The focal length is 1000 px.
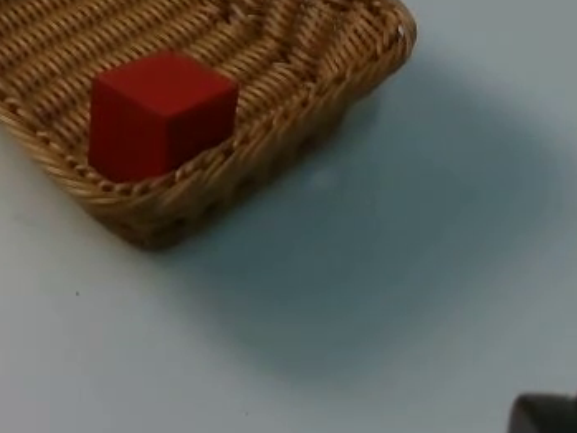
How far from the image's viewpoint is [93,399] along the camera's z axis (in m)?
0.426

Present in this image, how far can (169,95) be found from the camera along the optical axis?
1.455ft

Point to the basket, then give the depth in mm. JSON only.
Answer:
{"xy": [394, 33], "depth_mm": 494}

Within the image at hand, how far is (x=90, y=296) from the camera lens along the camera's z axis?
1.507ft

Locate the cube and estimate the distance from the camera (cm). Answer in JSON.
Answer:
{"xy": [159, 114], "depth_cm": 43.2}

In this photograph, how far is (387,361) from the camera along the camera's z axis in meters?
0.448

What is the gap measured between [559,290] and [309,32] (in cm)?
18.7

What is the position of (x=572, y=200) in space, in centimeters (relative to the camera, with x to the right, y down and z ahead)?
(13.9, -0.8, 51.5)

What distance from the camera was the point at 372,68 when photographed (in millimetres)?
481

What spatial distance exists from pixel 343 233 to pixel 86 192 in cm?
13.3

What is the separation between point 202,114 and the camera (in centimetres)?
44.6

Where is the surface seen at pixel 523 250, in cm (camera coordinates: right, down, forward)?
(11.0, 1.6, 49.3)

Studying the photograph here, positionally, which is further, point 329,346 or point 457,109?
point 457,109

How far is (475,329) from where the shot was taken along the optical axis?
46.1cm

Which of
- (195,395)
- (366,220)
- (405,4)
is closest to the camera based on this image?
(195,395)

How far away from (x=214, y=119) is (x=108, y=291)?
94 millimetres

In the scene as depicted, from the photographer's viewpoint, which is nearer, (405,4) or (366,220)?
(366,220)

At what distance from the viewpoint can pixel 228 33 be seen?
0.575m

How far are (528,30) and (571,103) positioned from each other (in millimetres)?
62
